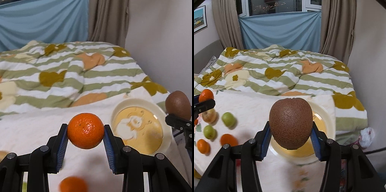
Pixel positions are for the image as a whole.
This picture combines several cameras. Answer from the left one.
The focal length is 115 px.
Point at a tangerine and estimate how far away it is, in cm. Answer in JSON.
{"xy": [85, 130], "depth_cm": 10.0}
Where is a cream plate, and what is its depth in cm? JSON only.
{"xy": [167, 133], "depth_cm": 26.3}
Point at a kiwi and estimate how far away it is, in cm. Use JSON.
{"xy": [178, 105], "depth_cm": 13.5}
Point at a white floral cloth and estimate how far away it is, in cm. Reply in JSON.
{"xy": [27, 125], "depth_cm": 29.5}
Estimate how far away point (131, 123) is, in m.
0.307
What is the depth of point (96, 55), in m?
0.881
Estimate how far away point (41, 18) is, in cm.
101.8
